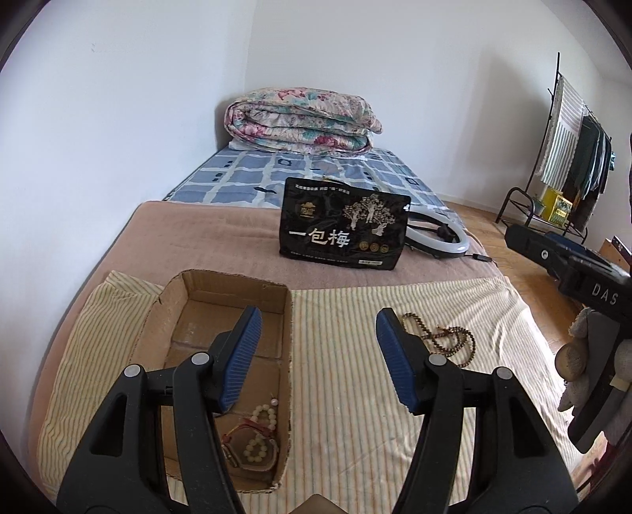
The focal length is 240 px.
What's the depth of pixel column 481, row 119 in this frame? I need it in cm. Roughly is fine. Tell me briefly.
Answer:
The camera is separated from pixel column 481, row 119 by 137 centimeters.
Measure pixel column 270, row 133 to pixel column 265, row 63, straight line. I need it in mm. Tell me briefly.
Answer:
The 3D distance between pixel column 270, row 133 and pixel column 265, row 63 comes to 651 millimeters.
